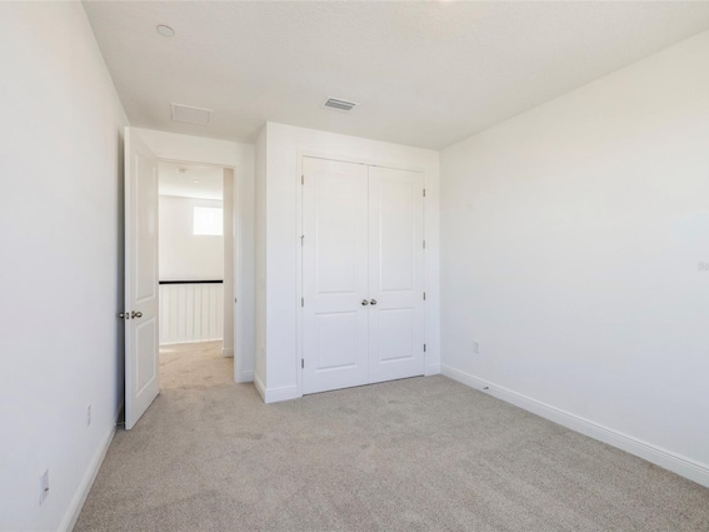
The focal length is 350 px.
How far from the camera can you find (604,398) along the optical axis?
256cm

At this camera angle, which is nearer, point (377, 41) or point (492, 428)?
point (377, 41)

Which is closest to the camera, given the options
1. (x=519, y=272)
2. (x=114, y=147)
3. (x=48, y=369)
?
(x=48, y=369)

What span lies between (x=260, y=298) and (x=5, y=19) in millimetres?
2682

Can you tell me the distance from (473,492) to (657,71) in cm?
283

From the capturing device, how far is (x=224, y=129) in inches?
132

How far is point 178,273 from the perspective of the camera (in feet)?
20.5

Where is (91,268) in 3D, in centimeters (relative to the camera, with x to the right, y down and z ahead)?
(-159, 1, 204)

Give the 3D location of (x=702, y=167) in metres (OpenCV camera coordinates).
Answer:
(2.03, -0.58, 2.11)

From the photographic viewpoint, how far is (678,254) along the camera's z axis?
2202 mm

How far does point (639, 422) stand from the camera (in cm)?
237

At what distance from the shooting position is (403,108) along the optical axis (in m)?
3.00

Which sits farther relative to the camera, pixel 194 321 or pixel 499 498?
pixel 194 321

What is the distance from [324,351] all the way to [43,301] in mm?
2451

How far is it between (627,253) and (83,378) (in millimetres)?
3479

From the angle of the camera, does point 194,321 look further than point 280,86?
Yes

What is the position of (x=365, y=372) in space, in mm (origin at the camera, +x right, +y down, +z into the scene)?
(112, 1130, 3702)

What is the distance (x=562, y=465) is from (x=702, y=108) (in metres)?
2.31

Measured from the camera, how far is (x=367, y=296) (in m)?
3.71

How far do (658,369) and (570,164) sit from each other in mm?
1559

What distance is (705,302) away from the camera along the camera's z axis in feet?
6.87

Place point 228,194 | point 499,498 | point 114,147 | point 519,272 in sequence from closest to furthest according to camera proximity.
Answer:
1. point 499,498
2. point 114,147
3. point 519,272
4. point 228,194

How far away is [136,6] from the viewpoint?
5.80 ft
